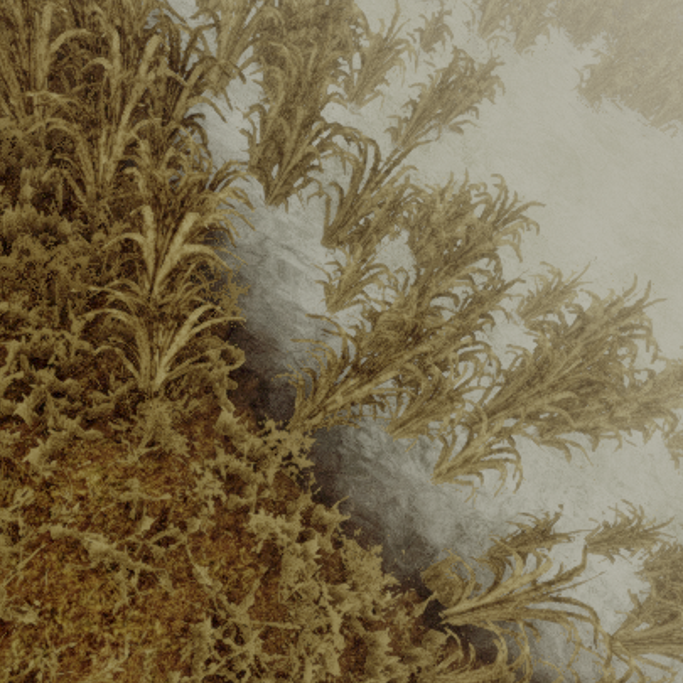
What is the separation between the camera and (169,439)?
186 inches

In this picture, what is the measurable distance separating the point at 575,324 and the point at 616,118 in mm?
7481

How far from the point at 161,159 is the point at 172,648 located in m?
4.11

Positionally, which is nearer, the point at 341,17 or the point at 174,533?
the point at 174,533

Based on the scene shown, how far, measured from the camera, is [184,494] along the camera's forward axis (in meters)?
4.65

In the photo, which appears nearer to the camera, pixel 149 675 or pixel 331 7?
pixel 149 675

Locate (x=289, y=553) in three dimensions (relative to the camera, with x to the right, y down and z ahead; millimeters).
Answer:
(-411, 1759, 4474)

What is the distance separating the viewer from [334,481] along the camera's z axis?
522cm

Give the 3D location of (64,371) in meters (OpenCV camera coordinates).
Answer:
(-2.27, 0.26, 4.72)

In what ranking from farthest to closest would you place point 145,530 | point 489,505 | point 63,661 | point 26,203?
point 489,505, point 26,203, point 145,530, point 63,661

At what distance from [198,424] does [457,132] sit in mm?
6220

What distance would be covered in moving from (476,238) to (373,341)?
1.88m

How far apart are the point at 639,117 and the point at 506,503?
34.1 feet

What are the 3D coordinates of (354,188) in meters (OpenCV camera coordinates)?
(0.17, -1.59, 5.66)

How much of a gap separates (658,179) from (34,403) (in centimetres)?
1287

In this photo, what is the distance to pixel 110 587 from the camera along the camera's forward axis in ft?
13.7

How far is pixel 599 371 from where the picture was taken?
5.56 metres

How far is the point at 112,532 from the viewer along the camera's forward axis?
4339mm

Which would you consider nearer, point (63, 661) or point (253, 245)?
point (63, 661)

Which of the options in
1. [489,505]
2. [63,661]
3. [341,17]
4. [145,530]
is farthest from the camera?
[341,17]

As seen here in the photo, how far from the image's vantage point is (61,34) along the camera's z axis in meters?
4.59

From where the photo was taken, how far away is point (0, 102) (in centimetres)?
498

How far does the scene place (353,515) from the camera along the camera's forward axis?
5132 millimetres
